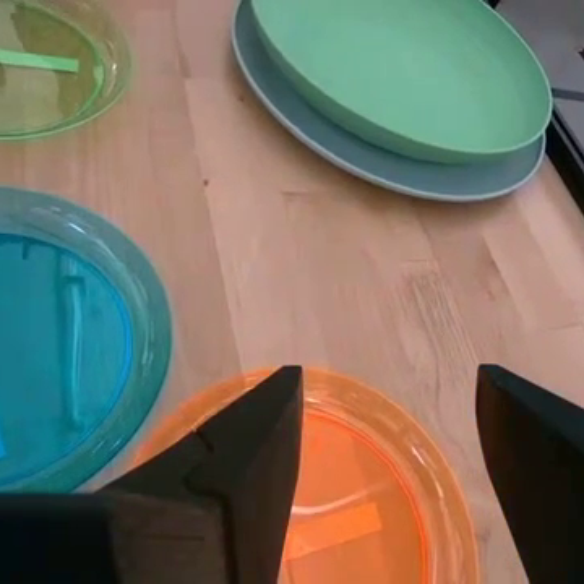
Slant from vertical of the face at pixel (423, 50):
70°
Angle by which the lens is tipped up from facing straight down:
35°
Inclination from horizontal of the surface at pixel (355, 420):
11°
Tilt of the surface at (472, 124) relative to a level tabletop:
25°
